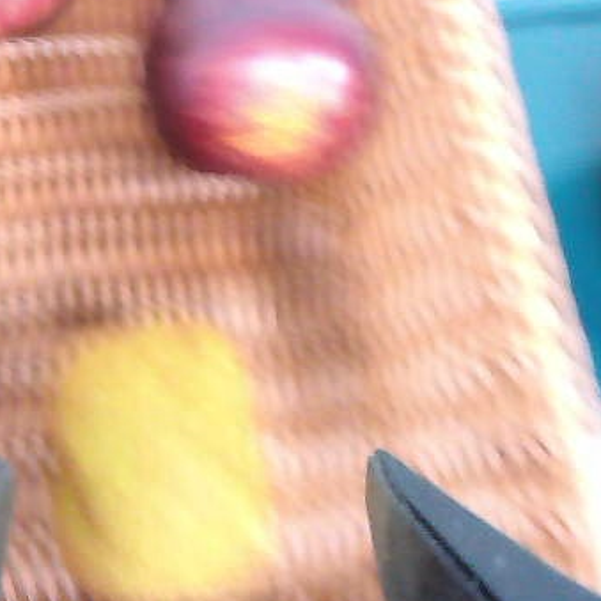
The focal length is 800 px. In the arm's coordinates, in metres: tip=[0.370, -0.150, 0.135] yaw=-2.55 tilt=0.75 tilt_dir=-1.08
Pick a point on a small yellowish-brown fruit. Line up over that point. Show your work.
Small yellowish-brown fruit: at (158, 470)
Going straight down, the gripper lands at: (173, 519)
Gap right in the image ~ -0.003 m
Gap up in the image ~ 0.010 m
Image right, in the arm's axes = (cos(yaw), sin(yaw)) = (cos(-2.55), sin(-2.55)) = (-0.830, -0.558)
Image up, in the arm's axes = (-sin(yaw), cos(yaw)) = (0.558, -0.830)
Move = gap right * image right + gap up * image up = -0.003 * (-0.830, -0.558) + 0.010 * (0.558, -0.830) = (0.008, -0.007) m
Goal = tip + move = (0.370, -0.150) + (0.008, -0.007) = (0.378, -0.157) m
Distance to move = sqrt(0.008**2 + (-0.007)**2) = 0.011 m
Lined up before moving (within 0.02 m)? 0.011 < 0.02, so yes
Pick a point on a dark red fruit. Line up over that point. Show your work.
Dark red fruit: at (263, 64)
Going straight down, the gripper lands at: (173, 519)
Gap right in the image ~ 0.021 m
Gap up in the image ~ 0.109 m
Image right, in the arm's axes = (cos(yaw), sin(yaw)) = (cos(-2.55), sin(-2.55)) = (-0.830, -0.558)
Image up, in the arm's axes = (-sin(yaw), cos(yaw)) = (0.558, -0.830)
Move = gap right * image right + gap up * image up = 0.021 * (-0.830, -0.558) + 0.109 * (0.558, -0.830) = (0.043, -0.102) m
Goal = tip + move = (0.370, -0.150) + (0.043, -0.102) = (0.413, -0.252) m
Distance to move = sqrt(0.043**2 + (-0.102)**2) = 0.111 m
Lined up before moving (within 0.02 m)? 0.111 >= 0.02, so no
